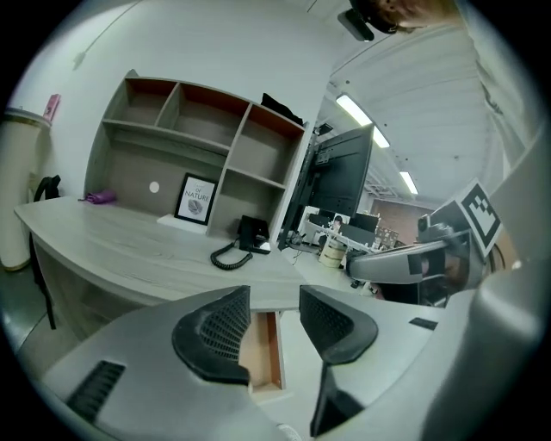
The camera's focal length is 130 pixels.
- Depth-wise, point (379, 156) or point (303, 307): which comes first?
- Point (303, 307).
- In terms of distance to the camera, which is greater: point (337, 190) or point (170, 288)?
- Point (337, 190).
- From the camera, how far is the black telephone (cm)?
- 50.6 cm.
